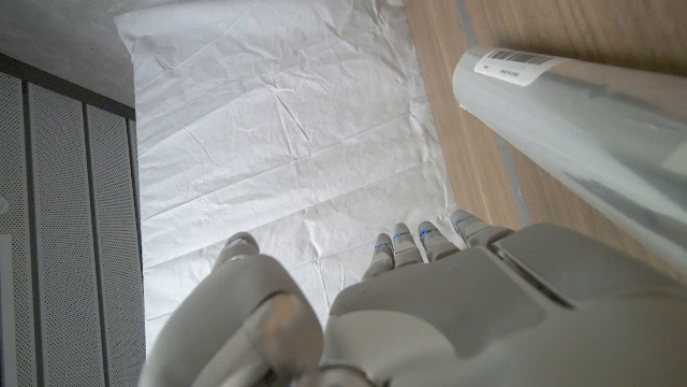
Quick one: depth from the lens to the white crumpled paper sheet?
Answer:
Approximately 583 mm
